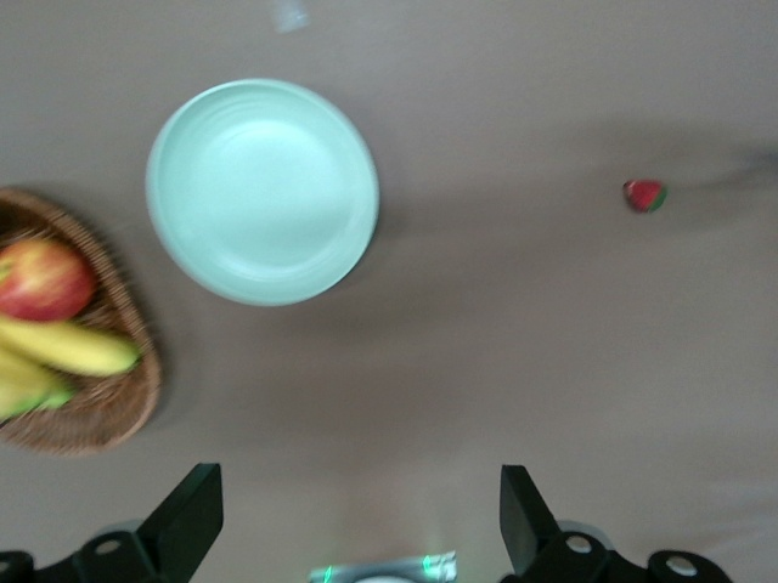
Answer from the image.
L/R of the brown wicker basket seen at (110, 407) w.r.t. gripper = left
lateral move to align with the pale mint-green plate seen at (263, 185) (centimetres; positive means right) = -11
finger alignment to the red apple seen at (46, 278) (centimetres; use signs: + is right and up) = -28, +6
remaining stroke from fingertips to the brown wicker basket seen at (110, 407) (centimetres) = 33
